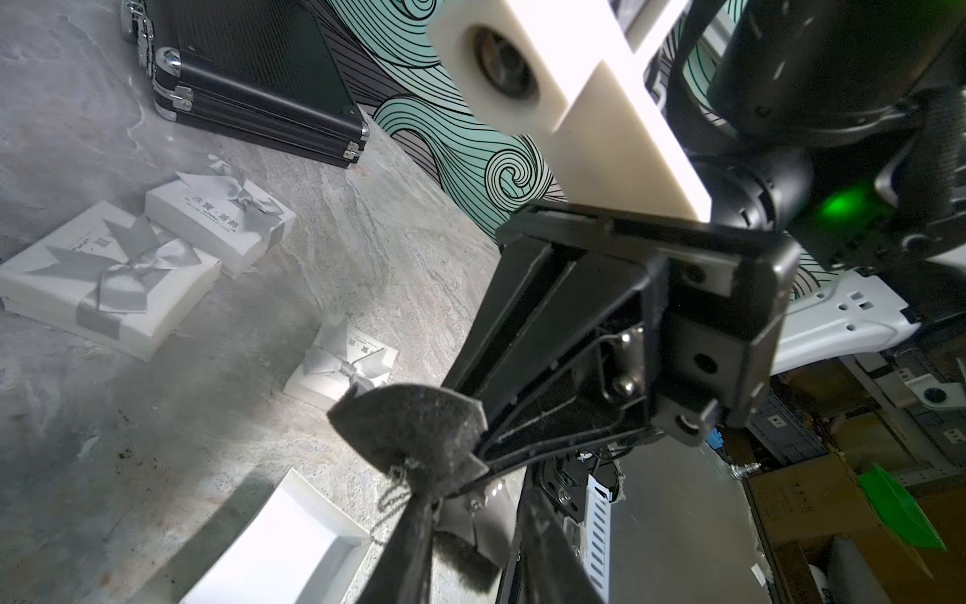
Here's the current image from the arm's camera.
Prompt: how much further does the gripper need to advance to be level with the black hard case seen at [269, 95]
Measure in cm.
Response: 35.1 cm

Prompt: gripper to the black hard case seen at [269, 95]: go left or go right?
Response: Left

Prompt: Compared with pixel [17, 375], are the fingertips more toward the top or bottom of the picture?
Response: Bottom

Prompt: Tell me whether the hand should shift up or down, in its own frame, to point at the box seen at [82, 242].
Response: Up

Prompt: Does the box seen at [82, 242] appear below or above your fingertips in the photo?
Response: Above

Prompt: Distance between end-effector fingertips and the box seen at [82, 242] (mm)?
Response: 278 mm

